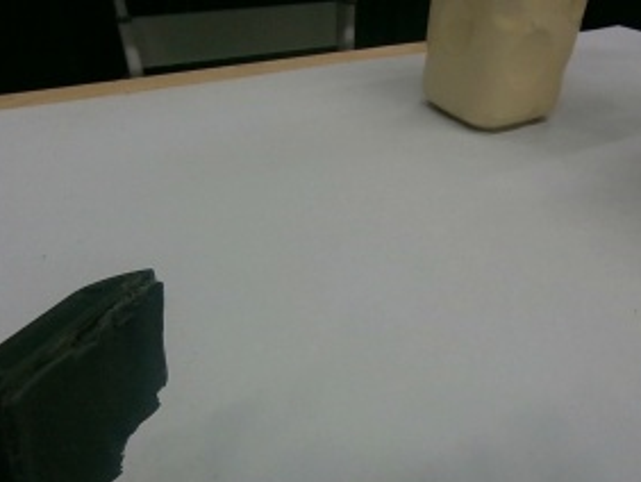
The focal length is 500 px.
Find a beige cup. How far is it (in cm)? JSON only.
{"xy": [501, 42], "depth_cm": 30.8}
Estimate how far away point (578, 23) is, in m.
0.327
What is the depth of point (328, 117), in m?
0.363
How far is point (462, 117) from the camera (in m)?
0.354
